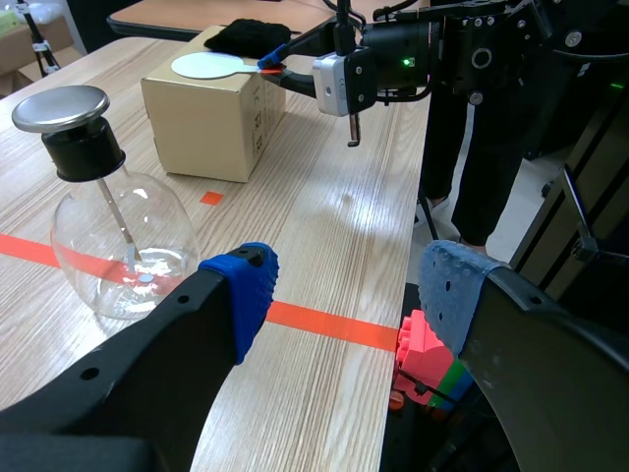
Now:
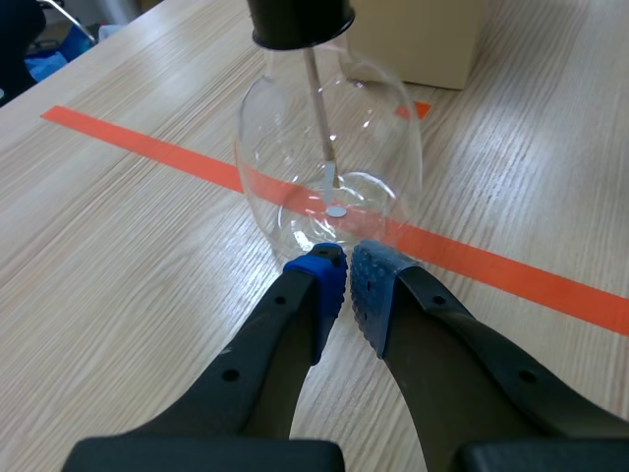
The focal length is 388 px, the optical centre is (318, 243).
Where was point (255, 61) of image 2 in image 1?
hidden
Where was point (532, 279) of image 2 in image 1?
[277, 308]
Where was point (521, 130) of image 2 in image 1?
[280, 212]
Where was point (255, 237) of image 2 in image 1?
[78, 304]
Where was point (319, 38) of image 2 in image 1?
[102, 174]
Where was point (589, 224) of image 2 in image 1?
[315, 269]
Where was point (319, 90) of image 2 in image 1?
[107, 202]
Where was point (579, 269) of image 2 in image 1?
[306, 298]
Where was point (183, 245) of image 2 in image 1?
[13, 317]
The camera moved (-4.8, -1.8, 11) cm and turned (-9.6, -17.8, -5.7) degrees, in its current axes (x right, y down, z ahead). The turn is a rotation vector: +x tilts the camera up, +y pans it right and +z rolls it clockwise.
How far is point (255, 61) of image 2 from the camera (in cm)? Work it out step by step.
In image 1: hidden, so can't triangulate
Estimated depth ≈ 36.5 cm
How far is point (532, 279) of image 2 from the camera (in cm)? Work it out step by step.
In image 1: (277, 308)
Lens distortion: small
Without the rotation = (277, 308) rotated by (9.6, 17.8, 5.7) degrees = (396, 244)
Disparity in x = 396 − 532 = -136 px
Pixels from centre = 396 − 318 = 78 px
Depth = (focal length × move right − pixels from centre × move ahead) ÷ disparity = (388 × (-4.8) − 78 × 11) ÷ (-136) = (-1862.4 − 858) ÷ (-136) = -2720.4 ÷ (-136) = 20.0 cm
